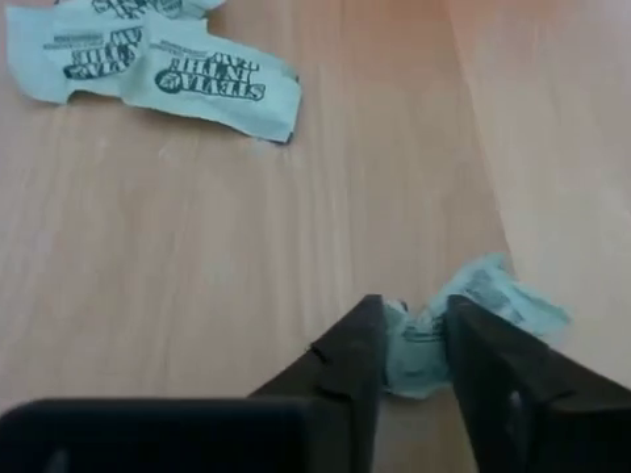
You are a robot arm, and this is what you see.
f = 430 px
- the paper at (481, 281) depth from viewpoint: 0.110 m
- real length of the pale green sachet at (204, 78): 0.053 m
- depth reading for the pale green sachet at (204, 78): 0.139 m
